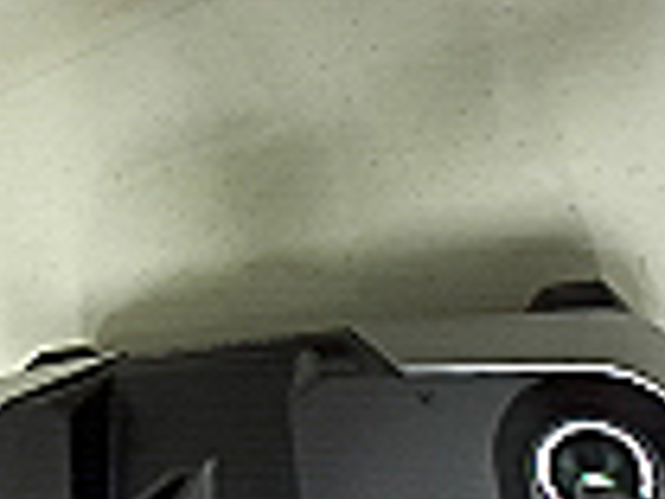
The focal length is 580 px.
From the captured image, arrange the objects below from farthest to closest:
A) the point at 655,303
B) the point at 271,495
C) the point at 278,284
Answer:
the point at 278,284 → the point at 655,303 → the point at 271,495

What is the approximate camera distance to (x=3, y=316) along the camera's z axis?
84.2 cm

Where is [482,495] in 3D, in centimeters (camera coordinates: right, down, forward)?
(8.7, 14.4, 34.3)

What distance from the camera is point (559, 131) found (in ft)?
2.016

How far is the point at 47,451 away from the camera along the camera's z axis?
45.6cm

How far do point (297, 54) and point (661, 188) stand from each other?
421mm

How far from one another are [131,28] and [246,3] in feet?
0.562

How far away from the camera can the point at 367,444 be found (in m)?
0.371

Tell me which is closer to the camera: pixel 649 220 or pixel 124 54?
pixel 649 220

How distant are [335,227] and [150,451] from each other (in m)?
0.325

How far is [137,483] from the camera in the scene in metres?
0.469

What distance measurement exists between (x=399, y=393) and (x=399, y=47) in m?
0.437

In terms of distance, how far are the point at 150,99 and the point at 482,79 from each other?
1.388 feet

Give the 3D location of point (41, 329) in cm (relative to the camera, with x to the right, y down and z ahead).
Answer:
(-42.0, 11.6, 81.7)

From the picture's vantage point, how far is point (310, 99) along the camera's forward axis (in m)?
0.692

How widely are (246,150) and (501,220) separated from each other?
1.036 ft

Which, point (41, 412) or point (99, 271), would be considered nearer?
point (41, 412)

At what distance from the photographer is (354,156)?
67.7cm

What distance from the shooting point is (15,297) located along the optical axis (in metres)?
0.833

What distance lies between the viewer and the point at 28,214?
0.824 m

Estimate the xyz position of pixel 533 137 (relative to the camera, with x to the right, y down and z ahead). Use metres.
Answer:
(0.213, -0.119, 0.622)

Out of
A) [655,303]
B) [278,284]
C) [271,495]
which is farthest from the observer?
[278,284]

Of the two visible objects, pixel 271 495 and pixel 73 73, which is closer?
pixel 271 495
